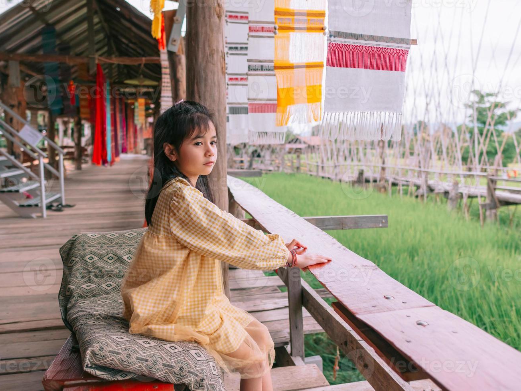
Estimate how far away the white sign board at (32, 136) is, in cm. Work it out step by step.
Edges: (21, 128), (39, 142)
Physical size ≈ 26.9 cm
Apparent size = √((39 − 21)² + (142 − 128)²) = 23 px
Focal length ≈ 420 px
Depth = focal length × physical size ÷ apparent size = 420 × 26.9 ÷ 23 = 491.2 cm
